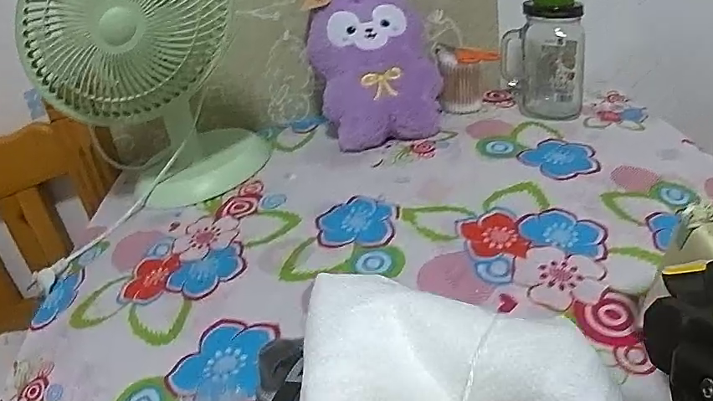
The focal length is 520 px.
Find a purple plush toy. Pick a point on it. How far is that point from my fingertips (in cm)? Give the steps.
Where the fingertips would meet: at (433, 395), depth: about 13.1 cm
Purple plush toy: at (366, 43), depth: about 53.9 cm
Ahead = object depth - fingertip depth = 53.9 - 13.1 = 40.8 cm
Right of the fingertips: about -7.6 cm
Down from the fingertips: about -27.8 cm
Total distance = sqrt(ahead^2 + right^2 + down^2) = sqrt(40.8^2 + (-7.6)^2 + (-27.8)^2) = 50.0 cm
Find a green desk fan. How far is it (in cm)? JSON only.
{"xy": [124, 9], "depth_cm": 34.5}
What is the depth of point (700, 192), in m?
0.450
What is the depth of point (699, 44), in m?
0.731
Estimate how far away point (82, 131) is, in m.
0.554
